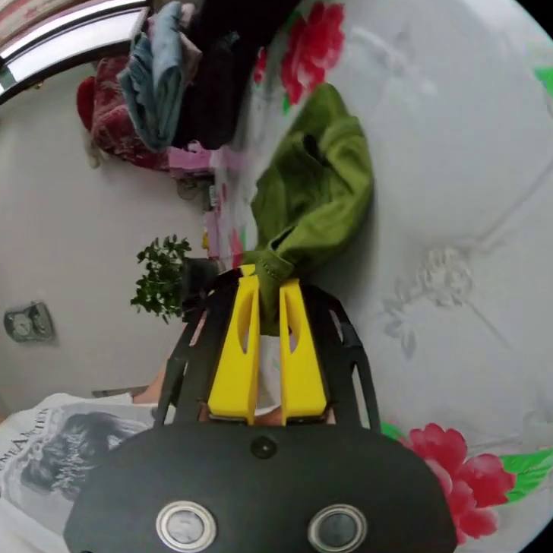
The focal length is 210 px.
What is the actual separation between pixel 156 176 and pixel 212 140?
48.24 inches

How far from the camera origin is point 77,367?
145.5cm

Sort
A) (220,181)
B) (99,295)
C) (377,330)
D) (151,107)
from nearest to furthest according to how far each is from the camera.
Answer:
(377,330) < (151,107) < (220,181) < (99,295)

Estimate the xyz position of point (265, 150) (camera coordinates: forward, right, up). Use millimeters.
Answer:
(428, -19, 280)

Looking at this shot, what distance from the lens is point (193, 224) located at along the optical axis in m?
1.774

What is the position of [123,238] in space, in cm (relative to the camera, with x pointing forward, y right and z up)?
(153.8, -132.1, 34.7)

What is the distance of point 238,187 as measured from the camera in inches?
26.69

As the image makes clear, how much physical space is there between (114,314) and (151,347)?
48.3 cm

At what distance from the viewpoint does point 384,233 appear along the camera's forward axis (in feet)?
0.609

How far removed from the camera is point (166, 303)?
1.095m

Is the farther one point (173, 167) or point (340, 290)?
point (173, 167)

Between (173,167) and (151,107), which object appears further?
(173,167)

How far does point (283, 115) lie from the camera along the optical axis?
327 mm

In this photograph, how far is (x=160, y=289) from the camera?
1.109 m

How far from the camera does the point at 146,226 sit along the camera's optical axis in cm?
161.1

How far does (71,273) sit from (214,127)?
1855 millimetres

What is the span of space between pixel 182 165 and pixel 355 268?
1262 mm

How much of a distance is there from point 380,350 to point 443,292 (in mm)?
94

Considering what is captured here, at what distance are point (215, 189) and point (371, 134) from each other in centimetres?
120.1

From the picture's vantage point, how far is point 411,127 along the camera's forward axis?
0.433ft

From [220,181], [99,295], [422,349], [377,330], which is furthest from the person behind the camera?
[99,295]

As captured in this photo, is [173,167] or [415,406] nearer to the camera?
[415,406]

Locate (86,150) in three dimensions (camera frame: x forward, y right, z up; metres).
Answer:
(1.150, -1.566, 1.096)
